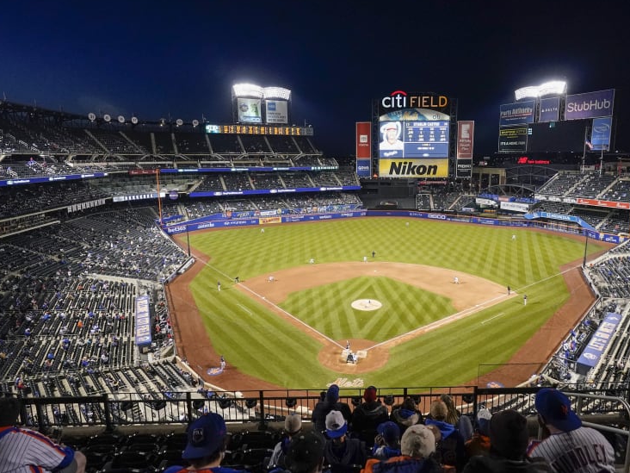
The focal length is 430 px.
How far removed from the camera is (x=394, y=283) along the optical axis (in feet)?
108

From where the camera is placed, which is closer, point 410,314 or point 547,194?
point 410,314

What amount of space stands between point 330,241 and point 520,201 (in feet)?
105

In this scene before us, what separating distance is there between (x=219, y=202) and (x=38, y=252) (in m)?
34.1

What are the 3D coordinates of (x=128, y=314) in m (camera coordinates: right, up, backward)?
(-10.65, -4.49, -25.99)

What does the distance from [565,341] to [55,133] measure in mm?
66608

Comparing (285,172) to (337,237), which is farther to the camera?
(285,172)

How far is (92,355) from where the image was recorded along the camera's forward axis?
21239 millimetres

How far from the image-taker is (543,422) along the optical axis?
372 cm

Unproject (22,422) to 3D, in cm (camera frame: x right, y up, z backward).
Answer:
(-558, -359, -888)

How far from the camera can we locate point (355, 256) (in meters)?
42.1

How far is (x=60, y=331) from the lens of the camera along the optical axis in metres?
23.3

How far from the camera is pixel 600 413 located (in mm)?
8849

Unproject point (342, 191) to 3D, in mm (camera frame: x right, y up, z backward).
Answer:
(5309, 8346, -79265)

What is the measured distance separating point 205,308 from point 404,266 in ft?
57.8

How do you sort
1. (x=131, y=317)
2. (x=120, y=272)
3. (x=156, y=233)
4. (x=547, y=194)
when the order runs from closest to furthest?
(x=131, y=317)
(x=120, y=272)
(x=156, y=233)
(x=547, y=194)

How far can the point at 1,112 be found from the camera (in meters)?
57.8

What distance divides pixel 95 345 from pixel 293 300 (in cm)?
1224

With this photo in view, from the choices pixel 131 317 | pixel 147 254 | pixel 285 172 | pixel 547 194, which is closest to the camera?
pixel 131 317

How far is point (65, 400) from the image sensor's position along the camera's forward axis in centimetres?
878

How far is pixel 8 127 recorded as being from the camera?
5496cm

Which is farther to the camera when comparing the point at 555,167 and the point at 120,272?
the point at 555,167

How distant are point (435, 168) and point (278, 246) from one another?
29.9 metres
